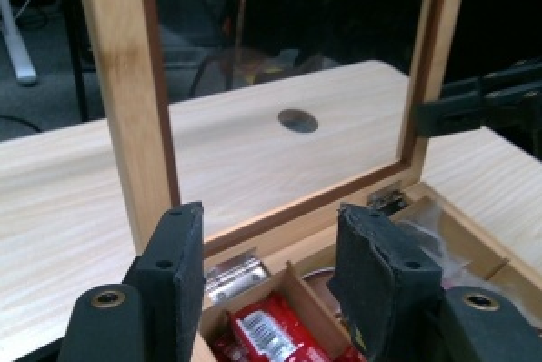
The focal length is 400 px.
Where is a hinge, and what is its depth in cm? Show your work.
Position in the image: (239, 273)
Opposite edges: (226, 261), (241, 291)
Span in pixels = √((241 − 226)² + (291 − 261)²) = 34 px
Physical span ≈ 1.9 cm
Depth = focal length × physical span / span in pixels = 400 × 1.9 / 34 = 22.4 cm
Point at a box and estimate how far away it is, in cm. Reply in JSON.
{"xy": [288, 235], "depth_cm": 24.0}
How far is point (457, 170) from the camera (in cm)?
45.5
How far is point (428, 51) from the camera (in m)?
0.247
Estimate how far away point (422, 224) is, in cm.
28.2
